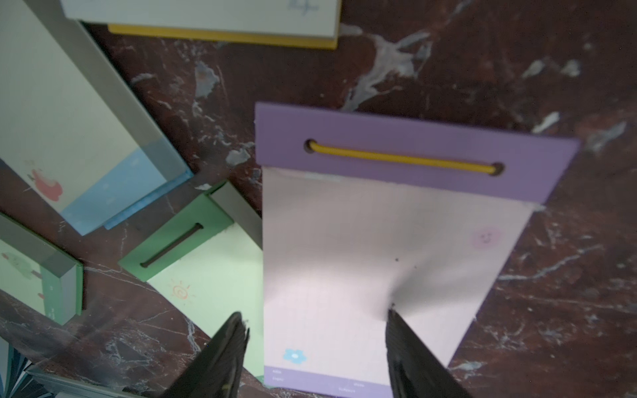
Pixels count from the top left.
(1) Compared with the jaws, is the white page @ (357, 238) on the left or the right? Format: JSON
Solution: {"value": "right"}
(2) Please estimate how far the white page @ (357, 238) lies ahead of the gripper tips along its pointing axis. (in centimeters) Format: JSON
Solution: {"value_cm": 0.8}
